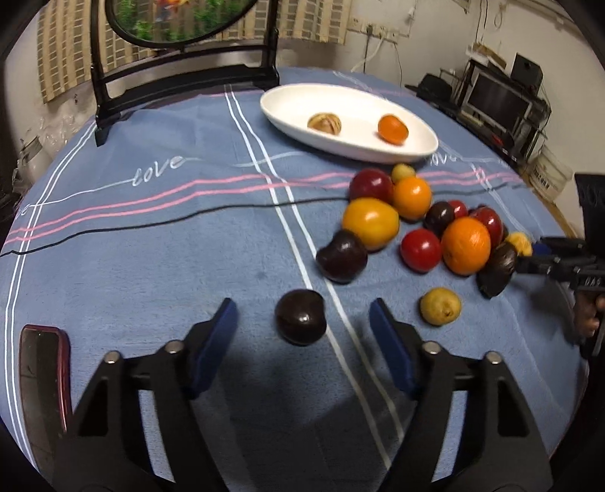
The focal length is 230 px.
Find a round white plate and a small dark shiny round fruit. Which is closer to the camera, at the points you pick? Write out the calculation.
Round white plate: at (288, 106), depth ≈ 31.1 cm
Small dark shiny round fruit: at (301, 308), depth ≈ 11.4 cm
Compare the depths: 11.4 < 31.1
Answer: small dark shiny round fruit
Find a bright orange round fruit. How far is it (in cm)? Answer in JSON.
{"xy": [465, 240], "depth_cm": 14.3}
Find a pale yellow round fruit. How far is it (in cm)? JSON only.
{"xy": [439, 304], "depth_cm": 12.3}
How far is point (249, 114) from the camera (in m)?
0.307
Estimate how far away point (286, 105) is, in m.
0.310
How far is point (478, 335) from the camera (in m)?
0.127
